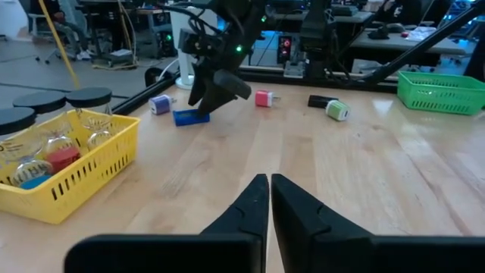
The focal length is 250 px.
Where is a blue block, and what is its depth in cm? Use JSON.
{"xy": [186, 117], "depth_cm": 43.5}
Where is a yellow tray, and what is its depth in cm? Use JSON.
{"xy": [46, 203], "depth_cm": 22.0}
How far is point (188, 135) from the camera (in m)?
0.409
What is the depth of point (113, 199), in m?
0.275
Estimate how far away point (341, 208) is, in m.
0.271
